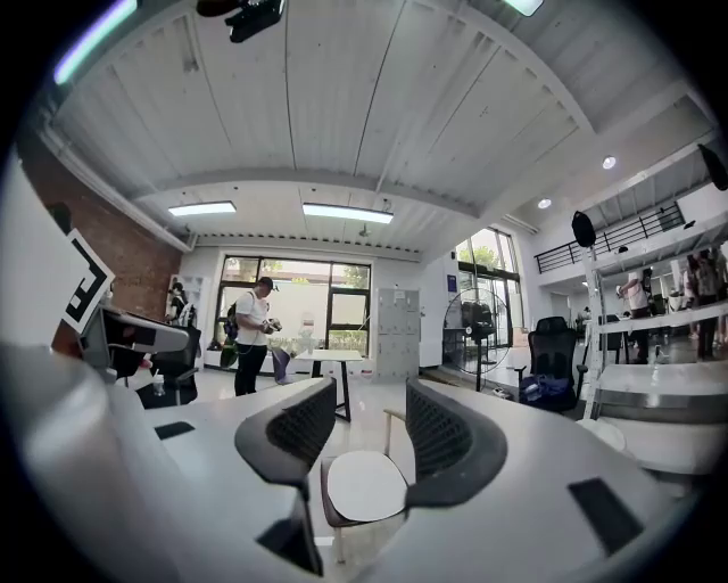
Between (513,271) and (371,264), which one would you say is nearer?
(371,264)

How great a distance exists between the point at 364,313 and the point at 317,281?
1.371m

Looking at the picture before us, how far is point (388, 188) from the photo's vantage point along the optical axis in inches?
83.28

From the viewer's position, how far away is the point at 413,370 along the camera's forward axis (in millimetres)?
3427

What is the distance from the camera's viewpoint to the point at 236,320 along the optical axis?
1.697 m

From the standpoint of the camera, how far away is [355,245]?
3978 millimetres

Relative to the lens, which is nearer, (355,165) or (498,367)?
(355,165)

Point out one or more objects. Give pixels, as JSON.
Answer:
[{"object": "cushion", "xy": [364, 484]}]

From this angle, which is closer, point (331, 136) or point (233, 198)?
point (331, 136)

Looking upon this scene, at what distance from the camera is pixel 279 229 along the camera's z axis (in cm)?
325.2

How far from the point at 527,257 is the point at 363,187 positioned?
26.102 ft

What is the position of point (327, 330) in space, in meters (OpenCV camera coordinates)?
(-1.007, 0.920, 3.909)

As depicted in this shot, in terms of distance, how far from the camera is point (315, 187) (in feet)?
6.443

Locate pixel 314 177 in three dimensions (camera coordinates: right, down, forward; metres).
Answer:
(-0.706, -1.447, 1.903)

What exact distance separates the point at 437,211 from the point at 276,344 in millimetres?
4225

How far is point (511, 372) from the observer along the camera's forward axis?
7.739 ft

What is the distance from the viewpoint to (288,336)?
3.640 m

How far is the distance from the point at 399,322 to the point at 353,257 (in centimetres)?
188.1
